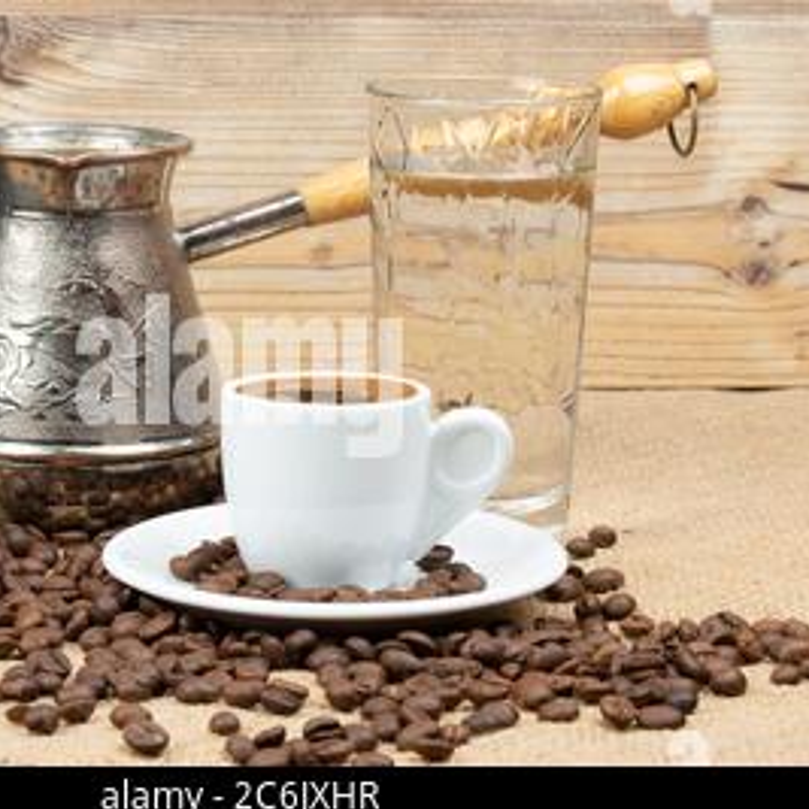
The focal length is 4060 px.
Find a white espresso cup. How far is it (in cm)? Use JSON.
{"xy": [349, 474], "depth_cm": 105.4}
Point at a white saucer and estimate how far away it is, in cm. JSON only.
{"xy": [474, 546], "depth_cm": 110.4}
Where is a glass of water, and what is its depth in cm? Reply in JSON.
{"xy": [489, 259], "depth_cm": 114.6}
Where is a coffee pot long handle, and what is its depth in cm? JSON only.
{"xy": [349, 183], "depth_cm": 118.9}
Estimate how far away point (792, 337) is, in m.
1.390
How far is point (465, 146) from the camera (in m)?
1.137
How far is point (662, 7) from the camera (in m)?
1.362
